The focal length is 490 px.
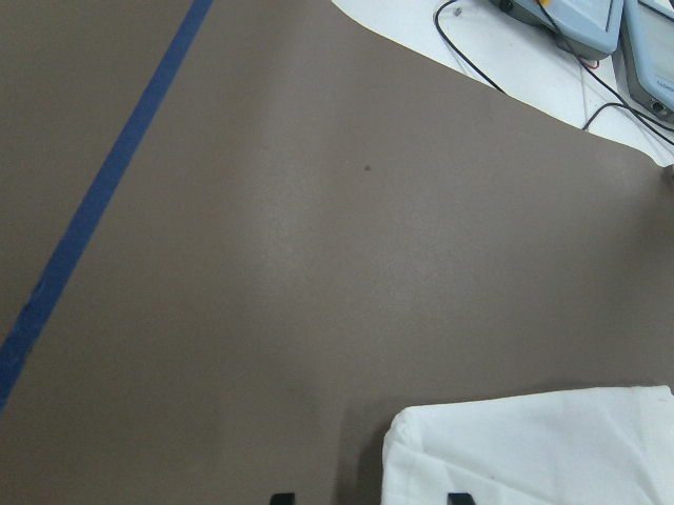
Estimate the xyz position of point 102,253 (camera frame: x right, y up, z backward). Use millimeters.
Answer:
(-100, 1, -208)

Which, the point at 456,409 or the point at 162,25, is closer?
the point at 456,409

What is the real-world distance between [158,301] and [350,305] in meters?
0.089

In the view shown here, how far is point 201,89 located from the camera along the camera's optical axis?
10.37 inches

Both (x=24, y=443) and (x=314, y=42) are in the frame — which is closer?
(x=24, y=443)

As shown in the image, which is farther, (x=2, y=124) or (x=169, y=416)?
(x=2, y=124)

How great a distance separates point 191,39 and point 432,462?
255 mm

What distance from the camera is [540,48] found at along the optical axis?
607 millimetres

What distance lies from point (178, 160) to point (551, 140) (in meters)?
0.264

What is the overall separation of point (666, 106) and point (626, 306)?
44.5 cm

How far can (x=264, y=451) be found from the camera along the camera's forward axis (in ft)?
0.650

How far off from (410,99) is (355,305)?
155 millimetres

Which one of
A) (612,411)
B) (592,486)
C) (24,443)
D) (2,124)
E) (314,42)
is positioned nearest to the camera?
(24,443)

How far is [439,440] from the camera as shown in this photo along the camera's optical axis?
22.5 centimetres

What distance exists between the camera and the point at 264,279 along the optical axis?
23.0 centimetres

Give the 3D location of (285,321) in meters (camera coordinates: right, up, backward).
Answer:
(-0.024, -0.030, -0.225)

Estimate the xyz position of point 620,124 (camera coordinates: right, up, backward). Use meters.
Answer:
(0.348, 0.161, -0.601)

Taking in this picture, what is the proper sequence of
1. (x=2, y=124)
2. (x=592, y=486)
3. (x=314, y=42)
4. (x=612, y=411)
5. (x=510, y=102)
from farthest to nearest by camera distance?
(x=510, y=102), (x=314, y=42), (x=612, y=411), (x=592, y=486), (x=2, y=124)

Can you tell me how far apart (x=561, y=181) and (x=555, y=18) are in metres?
0.358

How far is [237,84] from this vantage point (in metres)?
0.274

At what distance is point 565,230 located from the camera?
32.1cm

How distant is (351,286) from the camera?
0.805 feet

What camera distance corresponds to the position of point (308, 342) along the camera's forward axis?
224mm
